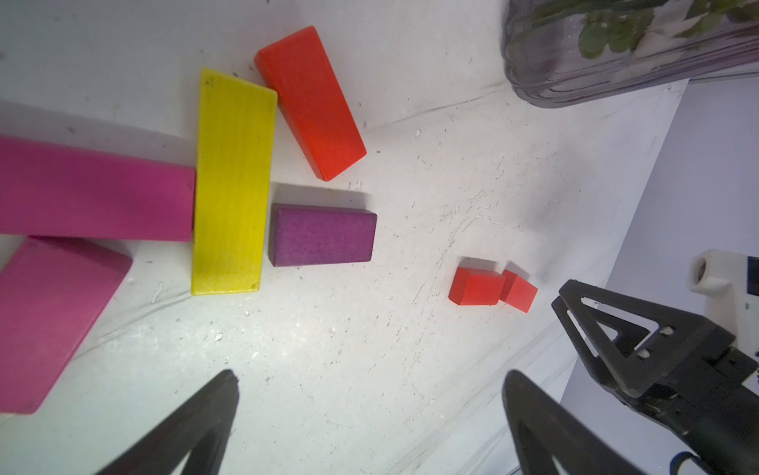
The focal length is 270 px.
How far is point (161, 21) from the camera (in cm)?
10.1
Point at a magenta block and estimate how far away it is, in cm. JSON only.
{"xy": [69, 192], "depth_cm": 9.0}
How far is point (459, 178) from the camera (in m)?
0.209
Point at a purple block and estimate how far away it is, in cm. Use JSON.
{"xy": [320, 234], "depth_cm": 14.5}
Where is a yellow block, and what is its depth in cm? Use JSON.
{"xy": [238, 106], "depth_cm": 11.0}
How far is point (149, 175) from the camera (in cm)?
10.0
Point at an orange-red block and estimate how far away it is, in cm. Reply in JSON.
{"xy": [293, 65], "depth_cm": 11.8}
